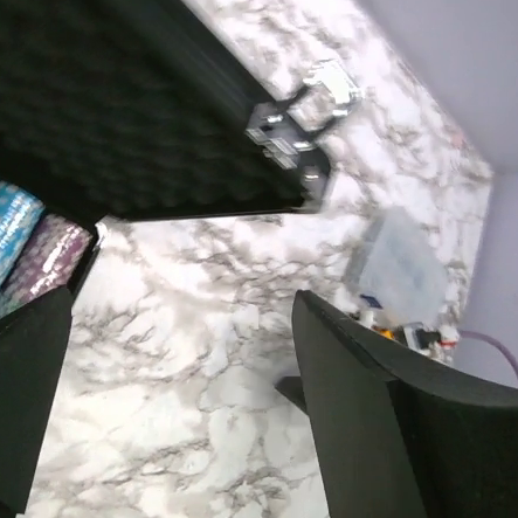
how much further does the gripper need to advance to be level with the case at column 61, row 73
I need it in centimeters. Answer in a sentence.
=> The forward distance from the fingertips along the gripper's pointing direction to the case at column 61, row 73 is 10.9 cm.
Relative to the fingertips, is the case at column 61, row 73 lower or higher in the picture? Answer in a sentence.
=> In the picture, the case at column 61, row 73 appears higher than the fingertips.
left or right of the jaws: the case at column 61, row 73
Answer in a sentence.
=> The lateral correction needed for the case at column 61, row 73 is to the left.
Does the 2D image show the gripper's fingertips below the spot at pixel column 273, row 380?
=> No.
